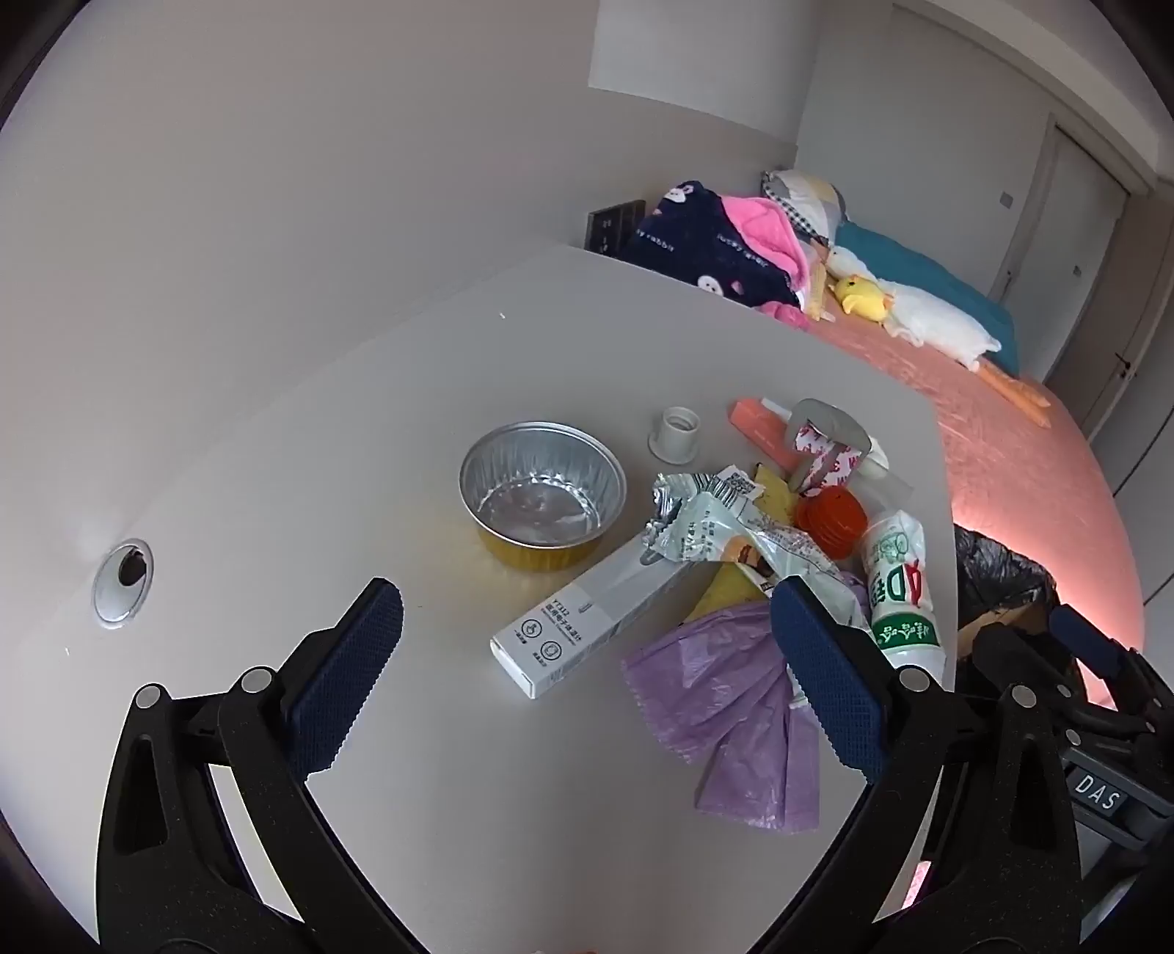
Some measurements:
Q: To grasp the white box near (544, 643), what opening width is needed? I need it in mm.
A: Approximately 29 millimeters
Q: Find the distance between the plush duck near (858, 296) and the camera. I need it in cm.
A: Approximately 123.0 centimeters
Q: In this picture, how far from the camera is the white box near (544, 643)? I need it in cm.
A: Approximately 16.8 centimeters
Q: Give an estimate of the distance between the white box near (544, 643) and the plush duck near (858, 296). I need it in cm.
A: Approximately 153.4 centimeters
